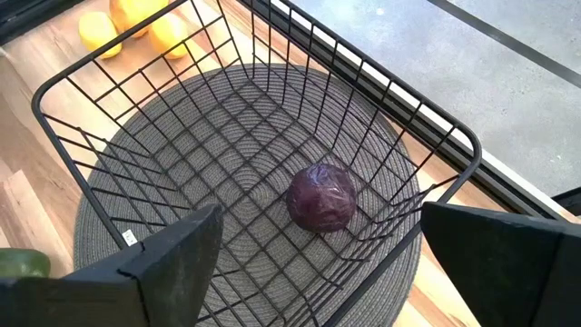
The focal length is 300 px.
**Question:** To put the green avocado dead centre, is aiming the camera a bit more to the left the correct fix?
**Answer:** yes

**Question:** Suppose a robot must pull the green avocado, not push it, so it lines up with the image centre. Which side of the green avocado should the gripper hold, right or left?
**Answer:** right

